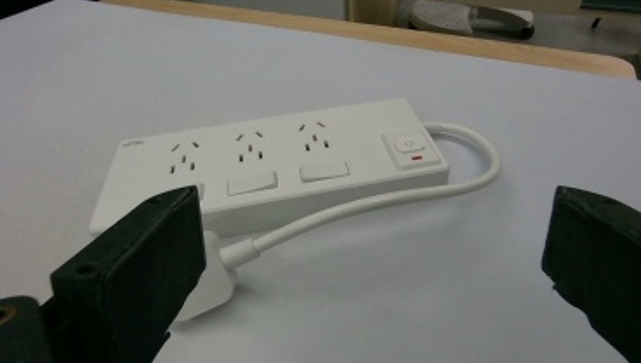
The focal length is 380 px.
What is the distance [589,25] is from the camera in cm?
182.5

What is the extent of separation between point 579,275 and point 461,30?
1788 mm

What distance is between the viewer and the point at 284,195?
0.220 meters

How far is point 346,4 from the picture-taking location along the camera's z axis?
4.696ft

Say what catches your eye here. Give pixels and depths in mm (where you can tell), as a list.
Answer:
- plug (200, 289)
- strip (266, 171): 236 mm

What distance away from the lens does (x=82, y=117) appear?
1.130ft

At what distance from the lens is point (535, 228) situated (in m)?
0.216

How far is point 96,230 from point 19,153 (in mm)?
159

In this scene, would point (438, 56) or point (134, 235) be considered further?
point (438, 56)

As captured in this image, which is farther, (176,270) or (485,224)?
(485,224)

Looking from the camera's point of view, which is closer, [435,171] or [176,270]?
[176,270]

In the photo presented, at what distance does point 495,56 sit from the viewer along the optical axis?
0.417m

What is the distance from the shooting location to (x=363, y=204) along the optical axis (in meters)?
0.184

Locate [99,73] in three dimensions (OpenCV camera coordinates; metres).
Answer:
(-0.233, -0.114, 0.407)

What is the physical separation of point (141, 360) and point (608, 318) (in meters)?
0.090

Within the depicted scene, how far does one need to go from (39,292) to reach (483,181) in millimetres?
253

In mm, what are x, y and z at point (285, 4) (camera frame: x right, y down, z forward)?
(-138, -714, 1511)

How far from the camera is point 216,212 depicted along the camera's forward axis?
0.712 ft
